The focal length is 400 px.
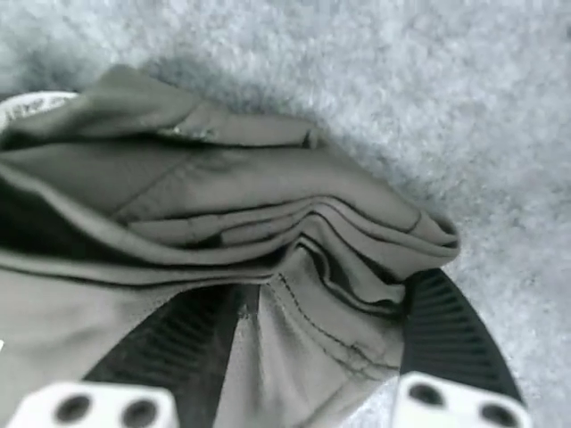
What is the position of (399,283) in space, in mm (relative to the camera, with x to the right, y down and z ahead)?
(34, 21, 116)

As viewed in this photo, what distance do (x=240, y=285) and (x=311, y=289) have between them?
21 mm

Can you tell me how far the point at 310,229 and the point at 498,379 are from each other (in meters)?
0.055

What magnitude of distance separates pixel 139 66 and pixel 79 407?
0.072 meters

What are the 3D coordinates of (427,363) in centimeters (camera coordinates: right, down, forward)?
(3.1, 3.2, 8.5)

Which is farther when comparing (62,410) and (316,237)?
(316,237)

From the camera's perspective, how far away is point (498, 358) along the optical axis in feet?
0.274

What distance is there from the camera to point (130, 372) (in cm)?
8.3

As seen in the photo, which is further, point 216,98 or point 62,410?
point 216,98

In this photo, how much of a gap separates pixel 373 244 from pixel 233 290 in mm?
41

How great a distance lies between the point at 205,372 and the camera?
90mm

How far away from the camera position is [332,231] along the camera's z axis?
0.366 feet

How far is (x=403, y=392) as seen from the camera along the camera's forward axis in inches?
2.98

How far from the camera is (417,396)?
0.249 ft

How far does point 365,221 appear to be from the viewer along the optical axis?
0.358 feet

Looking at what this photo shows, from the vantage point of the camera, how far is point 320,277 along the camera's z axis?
119 mm

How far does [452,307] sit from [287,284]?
0.146 feet

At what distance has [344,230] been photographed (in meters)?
0.111

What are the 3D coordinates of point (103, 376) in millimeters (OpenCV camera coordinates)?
(-35, 33, 81)

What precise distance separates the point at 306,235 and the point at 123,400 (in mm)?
60
